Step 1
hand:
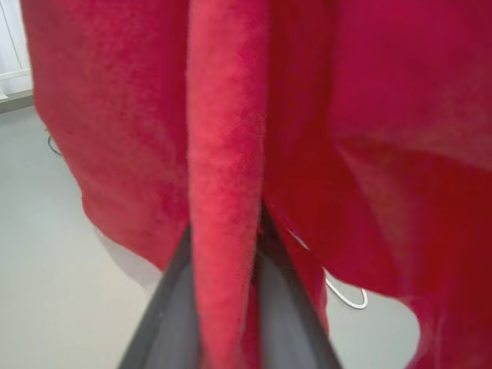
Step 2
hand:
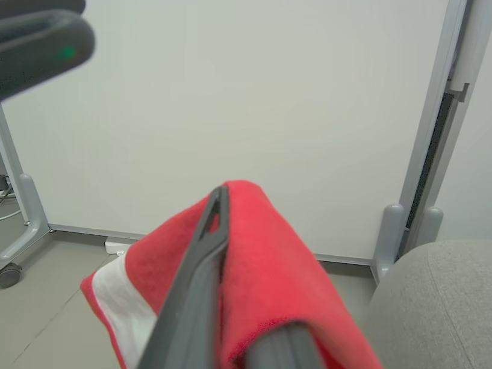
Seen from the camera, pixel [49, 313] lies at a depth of 68.0 centimetres.
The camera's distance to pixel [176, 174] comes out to 71.8 centimetres.
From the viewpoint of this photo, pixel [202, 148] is 67.5 centimetres away.
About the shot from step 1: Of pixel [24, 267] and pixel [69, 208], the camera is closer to pixel [24, 267].
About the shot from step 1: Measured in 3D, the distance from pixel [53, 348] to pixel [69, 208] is 56.9 centimetres.
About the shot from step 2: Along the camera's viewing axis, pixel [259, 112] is 61.7 centimetres out.
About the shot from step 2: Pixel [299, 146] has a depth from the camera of 63.8 centimetres.
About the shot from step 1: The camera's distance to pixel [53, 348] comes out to 59.7 centimetres.
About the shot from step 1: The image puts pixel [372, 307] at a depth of 67.7 centimetres.
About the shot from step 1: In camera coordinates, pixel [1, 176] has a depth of 127.1 centimetres.
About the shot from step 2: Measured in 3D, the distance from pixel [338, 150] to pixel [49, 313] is 77.1 centimetres.
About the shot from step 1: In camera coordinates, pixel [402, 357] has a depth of 58.6 centimetres.
